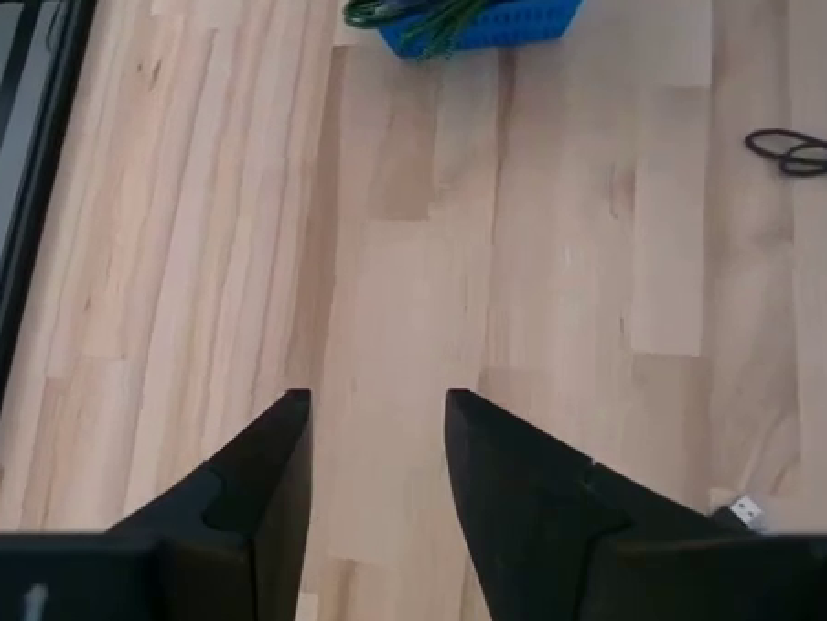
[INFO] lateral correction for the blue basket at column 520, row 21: right
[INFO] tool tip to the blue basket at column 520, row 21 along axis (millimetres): 360
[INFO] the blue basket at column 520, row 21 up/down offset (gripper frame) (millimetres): 109 up
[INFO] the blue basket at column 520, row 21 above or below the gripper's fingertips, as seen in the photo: above
